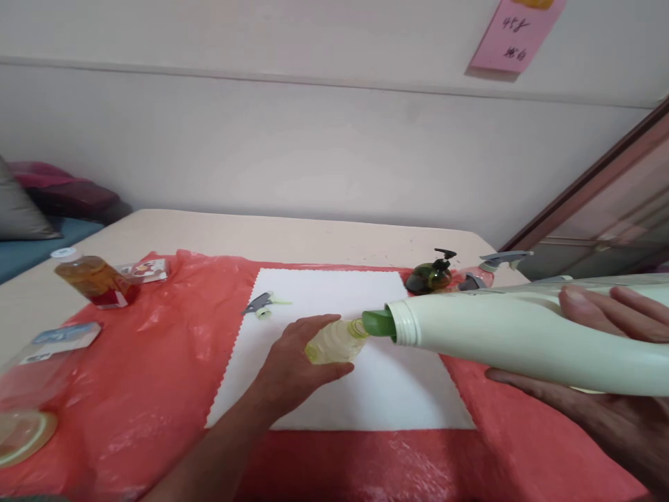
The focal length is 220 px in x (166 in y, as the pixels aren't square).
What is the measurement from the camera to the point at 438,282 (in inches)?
21.21

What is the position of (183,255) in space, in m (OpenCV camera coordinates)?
(-0.385, 0.015, 0.524)

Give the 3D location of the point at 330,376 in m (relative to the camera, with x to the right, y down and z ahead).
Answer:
(-0.005, 0.176, 0.231)

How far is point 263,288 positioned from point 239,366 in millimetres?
206

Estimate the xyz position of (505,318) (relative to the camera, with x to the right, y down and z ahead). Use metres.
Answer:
(0.123, 0.065, 0.174)

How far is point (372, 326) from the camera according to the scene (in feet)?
0.831

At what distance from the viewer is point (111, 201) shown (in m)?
0.658

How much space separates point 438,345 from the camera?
204 mm

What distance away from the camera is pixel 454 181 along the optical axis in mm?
808

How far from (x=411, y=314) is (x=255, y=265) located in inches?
17.53

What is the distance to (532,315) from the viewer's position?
0.169 metres

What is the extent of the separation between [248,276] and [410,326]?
426 millimetres

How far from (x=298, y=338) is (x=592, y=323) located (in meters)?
0.230

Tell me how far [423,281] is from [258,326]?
0.395m

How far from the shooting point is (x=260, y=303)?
0.454 m

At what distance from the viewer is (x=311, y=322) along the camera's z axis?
0.267 metres

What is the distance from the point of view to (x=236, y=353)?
0.370 metres
